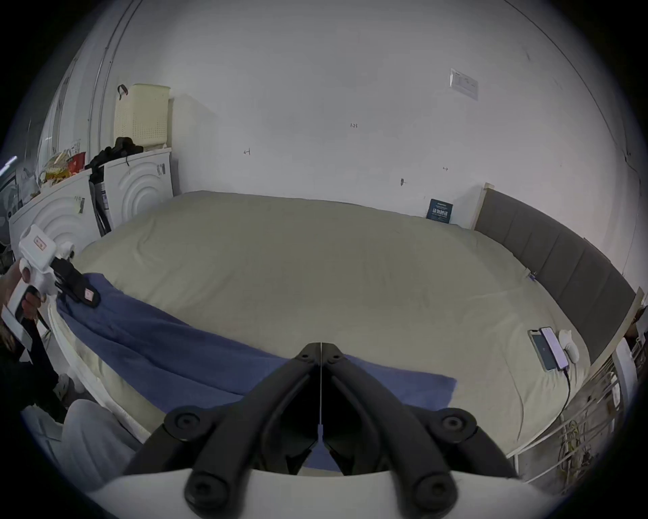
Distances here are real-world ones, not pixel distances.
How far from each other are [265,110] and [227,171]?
0.471m

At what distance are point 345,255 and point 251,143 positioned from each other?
99.1cm

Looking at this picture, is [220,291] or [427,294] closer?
[220,291]

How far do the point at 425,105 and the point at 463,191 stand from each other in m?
0.605

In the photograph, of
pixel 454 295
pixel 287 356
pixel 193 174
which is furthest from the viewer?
pixel 193 174

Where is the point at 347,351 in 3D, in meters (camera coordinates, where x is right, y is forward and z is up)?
(0.038, 0.286, -0.147)

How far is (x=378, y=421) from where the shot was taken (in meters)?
0.043

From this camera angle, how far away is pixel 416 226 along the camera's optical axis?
0.873m

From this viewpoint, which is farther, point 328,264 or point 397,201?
point 397,201

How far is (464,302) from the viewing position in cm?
40.3

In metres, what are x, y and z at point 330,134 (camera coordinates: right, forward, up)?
(0.037, 0.950, 0.716)

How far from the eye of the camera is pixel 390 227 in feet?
2.627

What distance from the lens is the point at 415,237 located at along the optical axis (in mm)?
740

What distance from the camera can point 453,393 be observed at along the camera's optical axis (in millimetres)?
216

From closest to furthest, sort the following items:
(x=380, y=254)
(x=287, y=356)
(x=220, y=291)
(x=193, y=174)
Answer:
(x=287, y=356) < (x=220, y=291) < (x=380, y=254) < (x=193, y=174)

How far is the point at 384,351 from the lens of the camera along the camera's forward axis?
0.289 metres

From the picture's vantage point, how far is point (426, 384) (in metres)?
0.217

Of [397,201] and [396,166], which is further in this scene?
[397,201]

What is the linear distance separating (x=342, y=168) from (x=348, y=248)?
0.691 m

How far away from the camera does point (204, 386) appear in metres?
0.172

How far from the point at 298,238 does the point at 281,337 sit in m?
0.364

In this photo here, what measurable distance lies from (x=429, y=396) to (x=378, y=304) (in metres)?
0.211

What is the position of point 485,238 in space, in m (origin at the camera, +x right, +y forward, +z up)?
(0.927, 0.847, 0.124)
